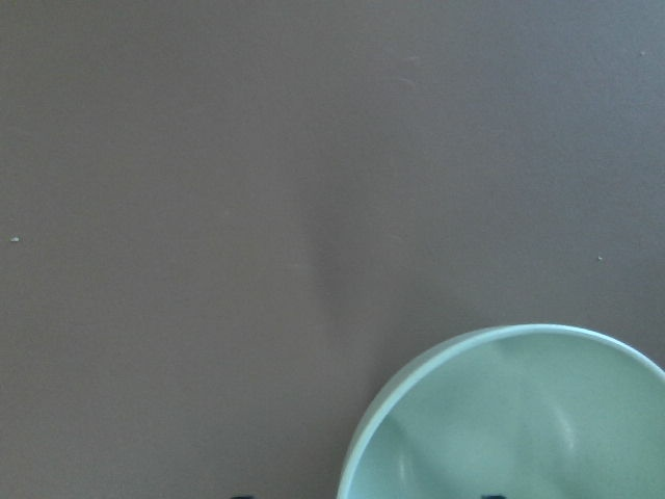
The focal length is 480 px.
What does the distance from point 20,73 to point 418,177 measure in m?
0.170

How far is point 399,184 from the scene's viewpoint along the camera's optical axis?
0.210m

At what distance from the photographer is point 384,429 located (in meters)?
0.198

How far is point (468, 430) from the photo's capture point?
204 mm

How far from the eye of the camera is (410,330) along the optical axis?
0.214 metres

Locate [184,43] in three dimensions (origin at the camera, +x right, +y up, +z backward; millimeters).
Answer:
(-62, 87, -201)

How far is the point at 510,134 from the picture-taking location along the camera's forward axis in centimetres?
21.3

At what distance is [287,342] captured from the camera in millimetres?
208

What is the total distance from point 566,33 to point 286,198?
144mm

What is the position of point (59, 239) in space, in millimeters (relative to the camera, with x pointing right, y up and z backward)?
(-112, 5, -198)

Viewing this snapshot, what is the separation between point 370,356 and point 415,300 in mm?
31

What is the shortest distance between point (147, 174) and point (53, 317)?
71mm

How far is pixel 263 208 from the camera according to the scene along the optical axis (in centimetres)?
20.6

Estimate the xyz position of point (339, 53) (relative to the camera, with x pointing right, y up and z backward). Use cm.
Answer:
(0.3, 8.5, -20.7)

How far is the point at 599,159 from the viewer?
21.7cm

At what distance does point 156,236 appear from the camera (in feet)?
0.662

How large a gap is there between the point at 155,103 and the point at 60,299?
0.296 ft

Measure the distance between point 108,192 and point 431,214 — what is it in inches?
5.39
